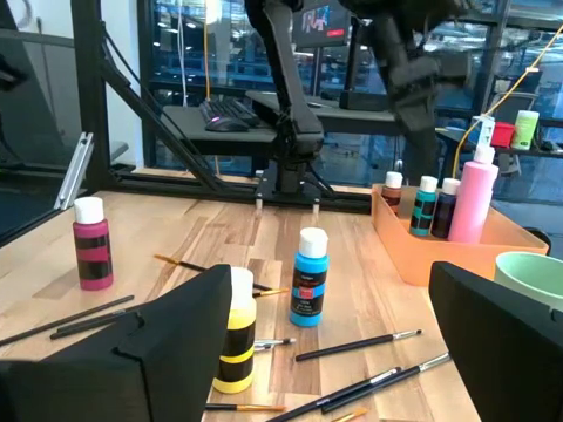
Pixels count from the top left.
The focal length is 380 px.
Approaching the green cup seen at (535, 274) to sweep it over to the yellow bottle seen at (232, 380): come at it from the left or right, in camera terms?
right
Hauling the yellow bottle seen at (232, 380) over to the green cup, which side of the yellow bottle seen at (232, 380) is the trailing side, left or right?
left
A curtain is lowered over the photo from its top edge. Which of the yellow bottle seen at (232, 380) or the green cup gets covered first?
the green cup
To centre the orange tray seen at (415, 252), which direction would be counterproductive to pan, right or left?
left
When handing tools across in bottom-to-top image order, which of the yellow bottle seen at (232, 380) or the green cup passes over last?
the green cup
